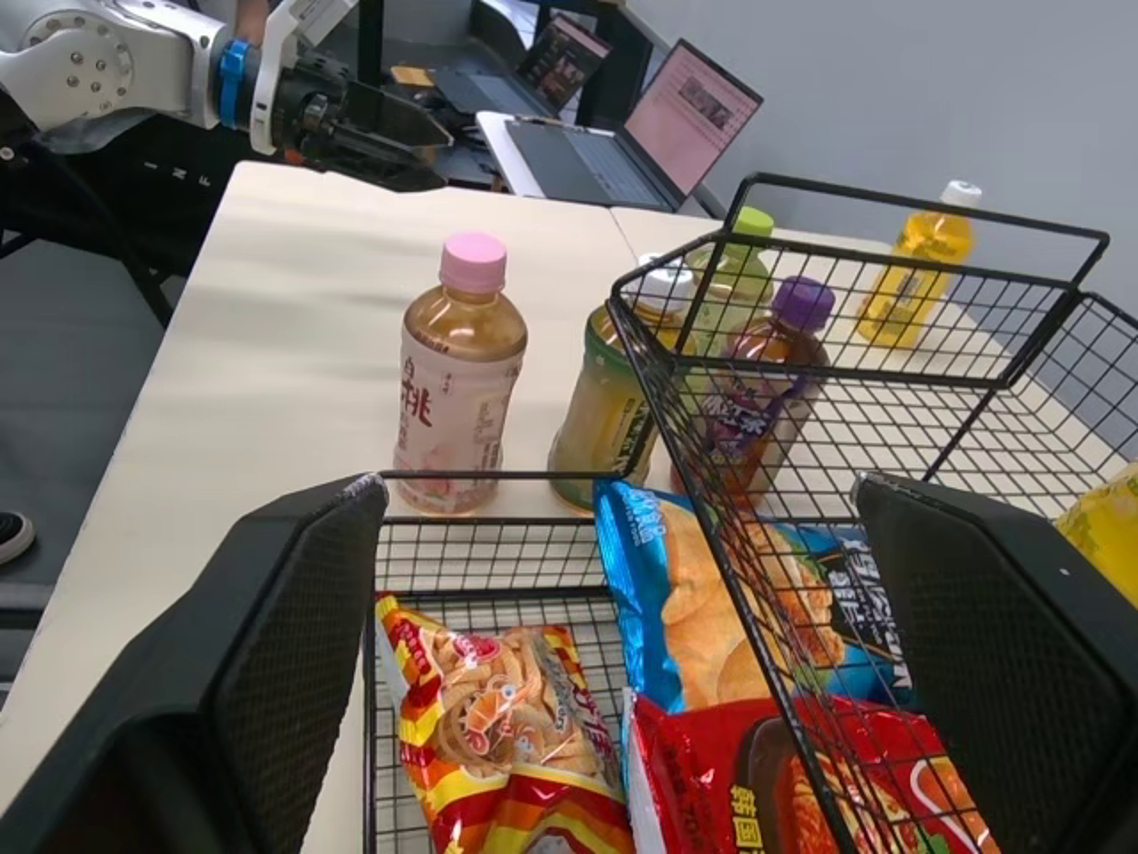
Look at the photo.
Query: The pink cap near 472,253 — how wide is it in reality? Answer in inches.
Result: 1.1 in
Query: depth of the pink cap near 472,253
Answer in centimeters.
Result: 30.9 cm
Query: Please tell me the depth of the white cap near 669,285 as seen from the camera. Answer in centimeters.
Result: 32.5 cm
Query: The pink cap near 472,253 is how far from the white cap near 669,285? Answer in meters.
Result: 0.093 m
